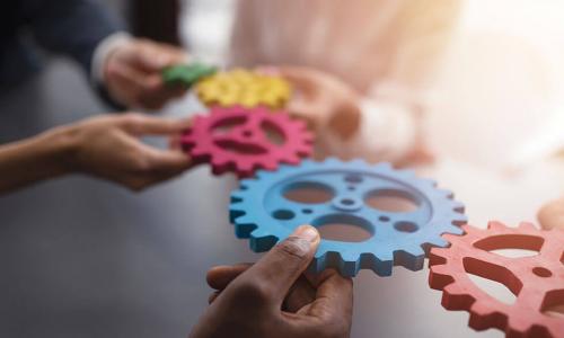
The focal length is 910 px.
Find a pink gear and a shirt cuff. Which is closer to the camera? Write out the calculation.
Pink gear: at (246, 140), depth ≈ 78.1 cm
Shirt cuff: at (102, 61), depth ≈ 103.1 cm
Compare the depths: 78.1 < 103.1
Closer: pink gear
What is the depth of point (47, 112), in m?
1.034
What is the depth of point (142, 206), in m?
0.891
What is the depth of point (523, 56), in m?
1.005
